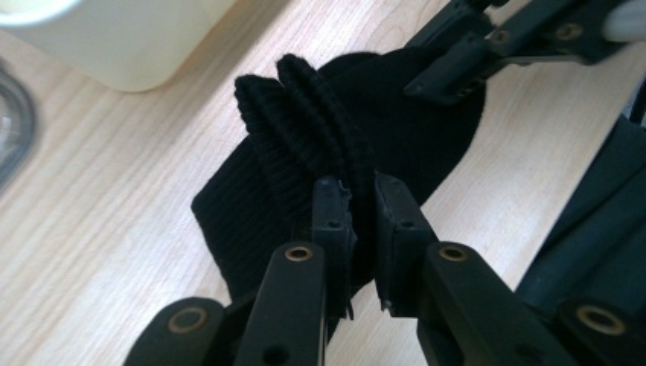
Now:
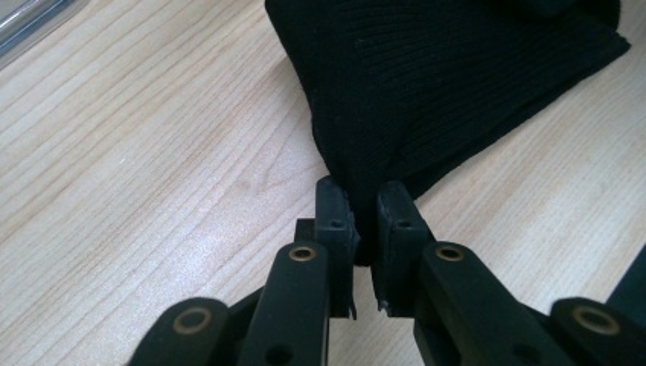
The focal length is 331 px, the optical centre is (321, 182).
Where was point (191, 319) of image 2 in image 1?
on the gripper
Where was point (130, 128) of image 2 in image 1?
[102, 258]
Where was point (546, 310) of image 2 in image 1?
hidden
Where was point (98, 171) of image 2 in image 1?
[84, 299]
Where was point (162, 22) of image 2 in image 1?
[109, 157]
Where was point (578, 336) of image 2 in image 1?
on the gripper
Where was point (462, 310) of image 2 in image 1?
on the gripper
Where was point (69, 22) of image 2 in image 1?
[26, 170]
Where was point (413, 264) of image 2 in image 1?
on the gripper
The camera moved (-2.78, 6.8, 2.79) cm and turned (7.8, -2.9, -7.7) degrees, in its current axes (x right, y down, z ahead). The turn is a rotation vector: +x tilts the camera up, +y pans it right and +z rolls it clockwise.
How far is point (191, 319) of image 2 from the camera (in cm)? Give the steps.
In image 1: it moves with the camera, so can't triangulate
Estimated depth ~ 5.6 cm
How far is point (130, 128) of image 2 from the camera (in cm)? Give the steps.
In image 1: (102, 258)
Lens distortion: small
With the camera's turn undone = (102, 258) rotated by (-7.8, 2.9, 7.7) degrees = (107, 274)
Shift in y = 274 - 128 = 146 px
Pixels from centre = 274 - 182 = 92 px
Depth = (focal length * move down - pixels from centre * move ahead) / shift = (331 * 6.8 - 92 * 2.79) / 146 = (2250.8 - 256.68) / 146 = 1994.12 / 146 = 13.7 cm
